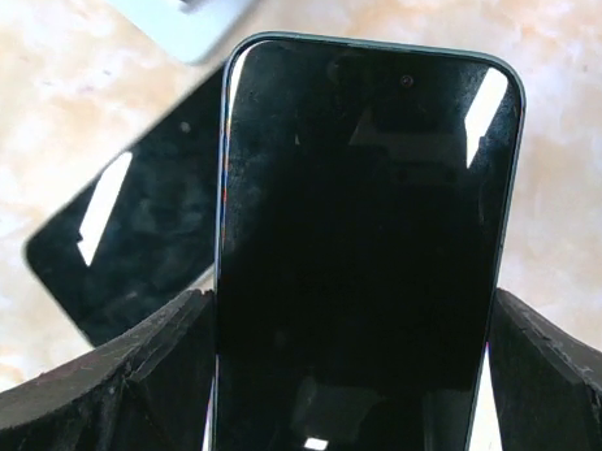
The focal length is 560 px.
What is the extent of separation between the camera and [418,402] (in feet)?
0.456

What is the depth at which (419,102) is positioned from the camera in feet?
0.407

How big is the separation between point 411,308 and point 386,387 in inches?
0.86

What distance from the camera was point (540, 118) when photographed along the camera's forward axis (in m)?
0.251

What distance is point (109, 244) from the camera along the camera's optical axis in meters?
0.278

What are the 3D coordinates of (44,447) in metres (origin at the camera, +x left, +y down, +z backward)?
(0.030, 0.026, -0.070)

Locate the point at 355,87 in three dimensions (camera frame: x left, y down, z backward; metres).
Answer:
(-0.013, -0.031, -0.126)

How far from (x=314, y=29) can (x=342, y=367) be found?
18.4cm

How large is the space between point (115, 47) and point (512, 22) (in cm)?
19.2

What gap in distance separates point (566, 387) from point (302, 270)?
0.219 feet

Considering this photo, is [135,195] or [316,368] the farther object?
[135,195]

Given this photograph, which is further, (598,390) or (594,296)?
(594,296)

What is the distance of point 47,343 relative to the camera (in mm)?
291

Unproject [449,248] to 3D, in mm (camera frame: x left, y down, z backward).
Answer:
(-35, 6, -130)

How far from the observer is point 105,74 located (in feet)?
0.942

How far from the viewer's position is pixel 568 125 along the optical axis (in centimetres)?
24.9

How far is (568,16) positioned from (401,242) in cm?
18.6

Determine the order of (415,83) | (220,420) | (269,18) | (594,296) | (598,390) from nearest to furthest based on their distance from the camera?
(598,390), (415,83), (220,420), (594,296), (269,18)

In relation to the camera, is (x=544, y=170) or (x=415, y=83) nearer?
(x=415, y=83)

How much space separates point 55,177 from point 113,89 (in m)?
0.052

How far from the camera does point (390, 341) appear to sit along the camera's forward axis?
136 mm

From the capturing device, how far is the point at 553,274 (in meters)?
0.249

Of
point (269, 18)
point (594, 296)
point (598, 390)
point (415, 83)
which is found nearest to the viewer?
point (598, 390)
